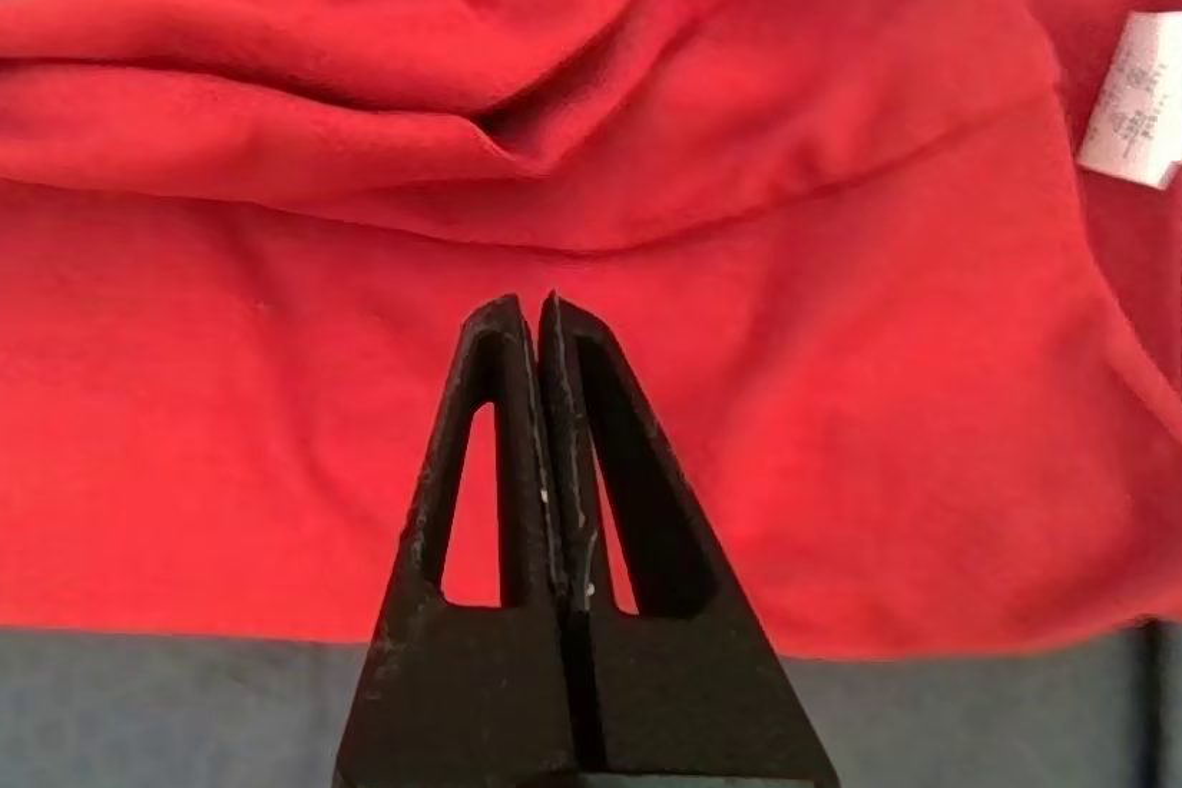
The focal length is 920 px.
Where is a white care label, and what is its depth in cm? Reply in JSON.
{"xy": [1141, 99], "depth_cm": 15.5}
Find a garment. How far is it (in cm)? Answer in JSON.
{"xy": [247, 440], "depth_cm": 15.3}
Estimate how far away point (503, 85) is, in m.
0.139
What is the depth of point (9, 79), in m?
0.136
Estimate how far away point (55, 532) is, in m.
0.153
